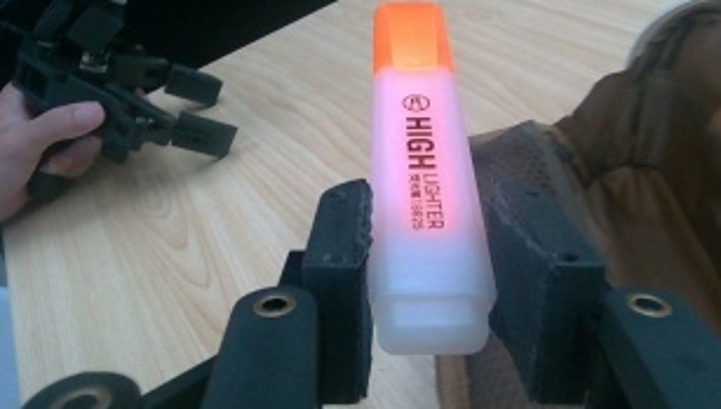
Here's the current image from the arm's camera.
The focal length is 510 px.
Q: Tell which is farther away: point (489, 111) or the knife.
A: not found
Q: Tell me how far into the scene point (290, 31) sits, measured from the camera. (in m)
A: approximately 0.501 m
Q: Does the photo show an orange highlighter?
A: yes
